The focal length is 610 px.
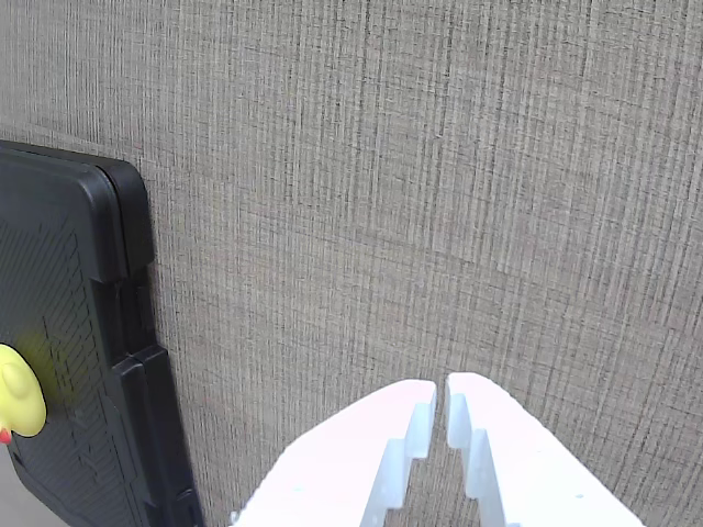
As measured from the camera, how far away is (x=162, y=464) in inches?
6.62

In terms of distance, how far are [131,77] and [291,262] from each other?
71mm

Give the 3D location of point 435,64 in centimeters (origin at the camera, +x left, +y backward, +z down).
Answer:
(-0.8, -10.9, -3.7)

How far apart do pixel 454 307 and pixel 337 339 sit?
32 millimetres

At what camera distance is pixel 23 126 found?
0.180 meters

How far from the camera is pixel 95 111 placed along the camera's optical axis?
0.515ft

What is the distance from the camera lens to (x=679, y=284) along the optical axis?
10.2cm

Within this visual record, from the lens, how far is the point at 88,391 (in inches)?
6.36

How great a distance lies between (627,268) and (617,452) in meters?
0.044

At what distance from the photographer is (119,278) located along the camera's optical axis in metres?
0.149

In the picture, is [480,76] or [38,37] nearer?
[480,76]

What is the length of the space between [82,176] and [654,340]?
0.143 metres

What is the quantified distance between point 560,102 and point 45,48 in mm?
168

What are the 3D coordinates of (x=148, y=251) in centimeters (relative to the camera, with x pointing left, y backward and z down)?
(6.9, -15.7, -0.2)

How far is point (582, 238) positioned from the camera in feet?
0.353

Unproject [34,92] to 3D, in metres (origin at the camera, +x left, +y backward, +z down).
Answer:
(0.129, -0.171, -0.060)

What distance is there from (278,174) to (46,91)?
10.7 centimetres

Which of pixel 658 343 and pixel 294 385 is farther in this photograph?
pixel 294 385

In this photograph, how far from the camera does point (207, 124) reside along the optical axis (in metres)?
0.140

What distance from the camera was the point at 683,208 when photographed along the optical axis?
9.7cm

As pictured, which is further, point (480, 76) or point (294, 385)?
point (294, 385)
